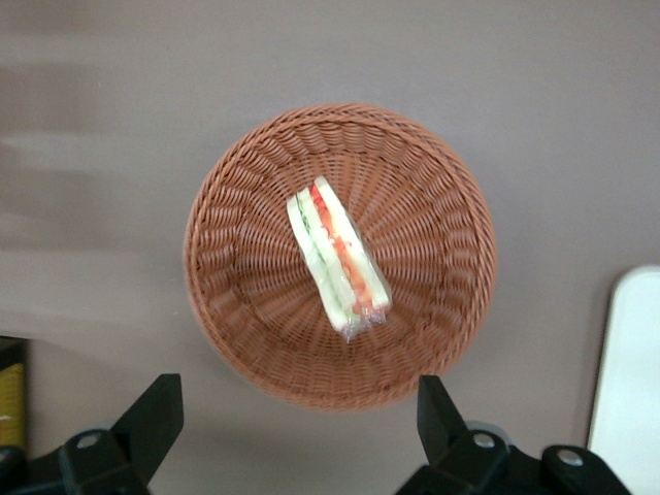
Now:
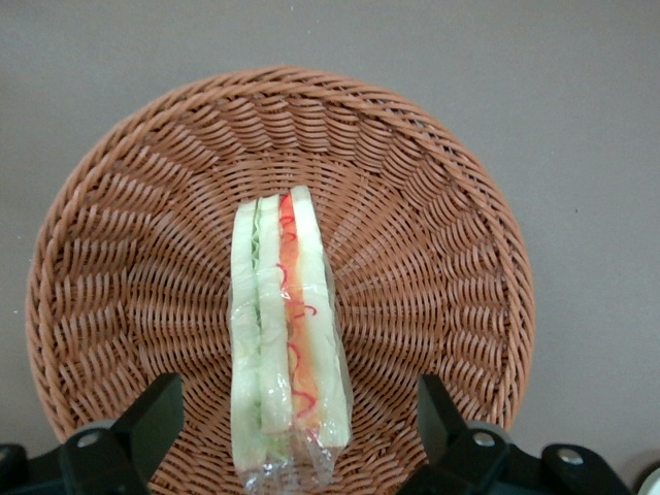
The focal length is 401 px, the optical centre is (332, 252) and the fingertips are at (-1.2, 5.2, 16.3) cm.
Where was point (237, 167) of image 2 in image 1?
[276, 179]
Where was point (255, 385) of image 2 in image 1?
[332, 289]
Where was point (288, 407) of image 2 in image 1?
[351, 292]
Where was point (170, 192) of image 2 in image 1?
[242, 208]
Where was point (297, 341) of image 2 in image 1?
[346, 261]
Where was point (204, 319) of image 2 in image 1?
[289, 278]
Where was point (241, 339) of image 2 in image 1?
[317, 270]
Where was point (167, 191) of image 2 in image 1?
[240, 208]
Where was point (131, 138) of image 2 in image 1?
[215, 185]
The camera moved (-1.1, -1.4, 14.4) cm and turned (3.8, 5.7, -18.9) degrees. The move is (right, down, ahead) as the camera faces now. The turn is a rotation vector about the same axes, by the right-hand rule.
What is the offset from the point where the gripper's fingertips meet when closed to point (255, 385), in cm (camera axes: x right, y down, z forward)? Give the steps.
Match in image 1: (332, 289)
Lens distortion: small
With the camera's turn undone = (332, 289) rotated by (-3.8, -5.7, 18.9) degrees = (276, 307)
Parallax in y = 307 - 385 = -78 px
Pixels from centre = 307 - 252 = 55 px
Depth = (focal length * move down - pixels from centre * move ahead) / parallax = (401 * (-1.4) - 55 * 14.4) / (-78) = (-561.4 - 792) / (-78) = -1353.4 / (-78) = 17.4 cm
Right of the camera = (x - centre x) * depth / focal length = (255 - 332) * 17.4 / 401 = -3.3 cm
Down from the camera = (y - centre y) * depth / focal length = (385 - 252) * 17.4 / 401 = 5.8 cm
From the fingertips = (right, down, depth) - fingertips = (-3.3, 5.8, 17.4) - (-1.2, 5.2, 16.3) = (-2.1, 0.6, 1.1) cm
Would closing now pinch that exact spot? maybe
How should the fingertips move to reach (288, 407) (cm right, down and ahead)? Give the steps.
Match in image 1: (351, 292)
Lens distortion: small
With the camera's turn undone = (351, 292) rotated by (-3.8, -5.7, 18.9) degrees = (293, 316)
Parallax in y = 316 - 407 = -91 px
Pixels from centre = 316 - 252 = 64 px
Depth = (focal length * move down - pixels from centre * move ahead) / parallax = (401 * (-1.4) - 64 * 14.4) / (-91) = (-561.4 - 921.6) / (-91) = -1483 / (-91) = 16.3 cm
Right of the camera = (x - centre x) * depth / focal length = (288 - 332) * 16.3 / 401 = -1.8 cm
Down from the camera = (y - centre y) * depth / focal length = (407 - 252) * 16.3 / 401 = 6.3 cm
From the fingertips = (right, down, depth) - fingertips = (-1.8, 6.3, 16.3) - (-1.2, 5.2, 16.3) = (-0.6, 1.1, 0.0) cm
Would closing now pinch that exact spot? maybe
